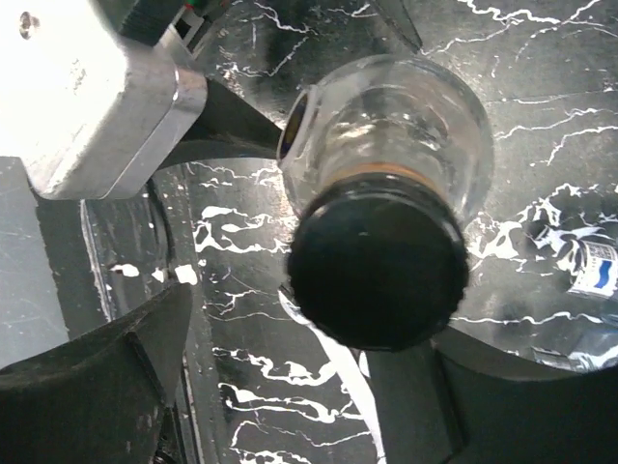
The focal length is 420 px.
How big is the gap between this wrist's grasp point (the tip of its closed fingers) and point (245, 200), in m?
0.196

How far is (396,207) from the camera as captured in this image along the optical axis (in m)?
0.061

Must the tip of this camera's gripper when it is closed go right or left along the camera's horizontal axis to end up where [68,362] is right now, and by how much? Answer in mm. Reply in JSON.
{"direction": "left", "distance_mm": 32}

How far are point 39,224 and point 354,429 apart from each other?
1.144ft

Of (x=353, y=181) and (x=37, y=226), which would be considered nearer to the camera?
(x=353, y=181)

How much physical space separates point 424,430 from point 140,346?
64 millimetres

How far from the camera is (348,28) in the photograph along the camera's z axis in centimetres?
28.7

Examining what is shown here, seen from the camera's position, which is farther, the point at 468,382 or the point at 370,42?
the point at 370,42

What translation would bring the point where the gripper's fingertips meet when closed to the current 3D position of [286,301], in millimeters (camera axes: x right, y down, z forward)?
(-7, 37, 203)

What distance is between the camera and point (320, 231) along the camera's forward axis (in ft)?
0.208

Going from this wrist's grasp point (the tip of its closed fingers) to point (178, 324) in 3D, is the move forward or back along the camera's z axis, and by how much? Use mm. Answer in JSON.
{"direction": "back", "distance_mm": 19}

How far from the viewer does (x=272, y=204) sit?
0.332 m

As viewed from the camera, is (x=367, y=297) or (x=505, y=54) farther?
(x=505, y=54)

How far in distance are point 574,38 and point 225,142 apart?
0.229 meters

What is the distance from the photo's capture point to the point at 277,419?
0.391 meters

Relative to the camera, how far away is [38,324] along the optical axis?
0.410m

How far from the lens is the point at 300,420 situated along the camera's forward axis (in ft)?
1.266

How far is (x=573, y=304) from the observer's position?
31.4 cm

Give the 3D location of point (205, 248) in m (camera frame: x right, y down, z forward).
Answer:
(-0.090, 0.015, 0.355)

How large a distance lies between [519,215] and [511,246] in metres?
0.024

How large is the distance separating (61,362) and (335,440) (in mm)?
360

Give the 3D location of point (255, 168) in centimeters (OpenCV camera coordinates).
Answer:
(-4.3, -4.9, 32.6)

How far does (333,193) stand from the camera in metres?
0.063

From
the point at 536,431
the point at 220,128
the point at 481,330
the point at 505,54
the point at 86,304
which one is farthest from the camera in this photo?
the point at 86,304

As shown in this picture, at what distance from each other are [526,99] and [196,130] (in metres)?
0.221

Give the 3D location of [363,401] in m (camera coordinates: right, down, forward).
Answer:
(0.046, 0.147, 0.364)

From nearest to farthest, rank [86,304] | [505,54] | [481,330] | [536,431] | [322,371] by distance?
[536,431], [505,54], [481,330], [322,371], [86,304]
